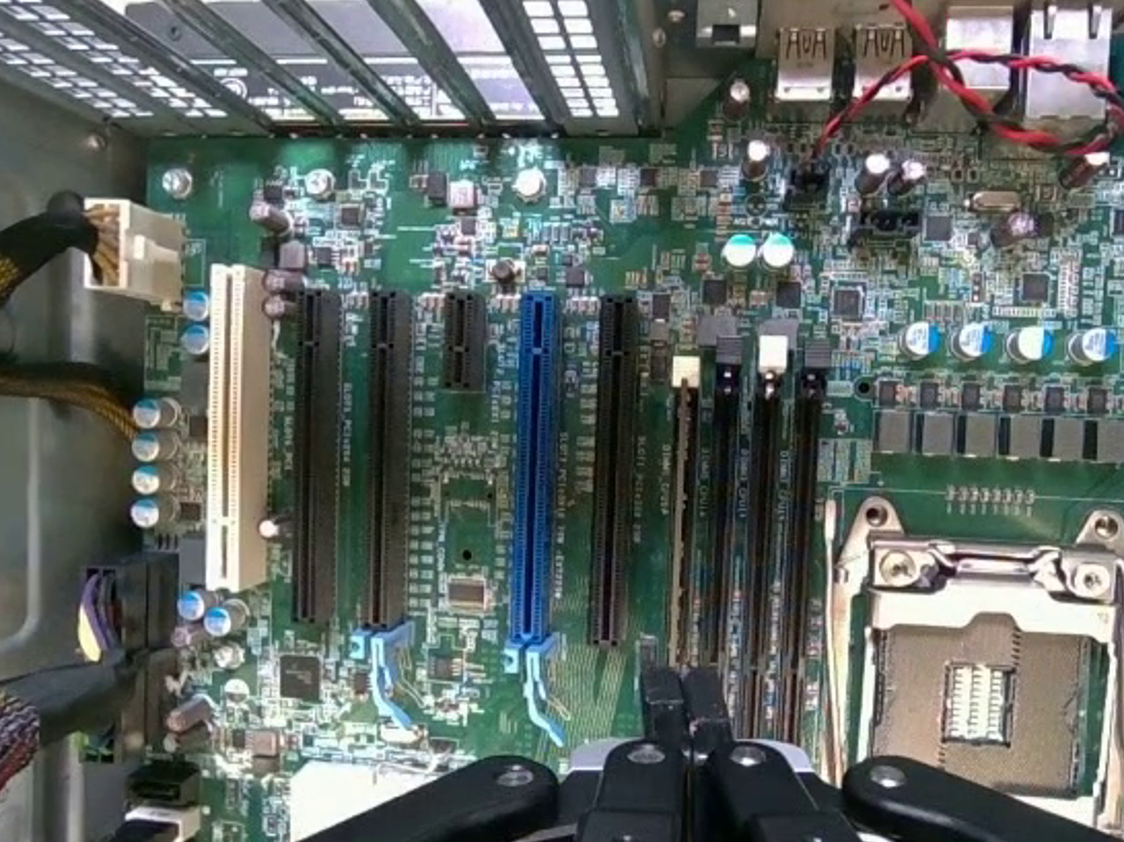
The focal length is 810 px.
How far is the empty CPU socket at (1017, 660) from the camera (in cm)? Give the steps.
True span ≈ 6.1 cm
Endpoints: (864, 650), (1121, 668)
Span in pixels = sqrt((1121 - 864)^2 + (668 - 650)^2) = 258 px
Depth = focal length * true span / span in pixels = 810 * 6.1 / 258 = 19.2 cm
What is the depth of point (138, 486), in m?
0.219
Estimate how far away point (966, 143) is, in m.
0.200
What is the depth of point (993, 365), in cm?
20.2
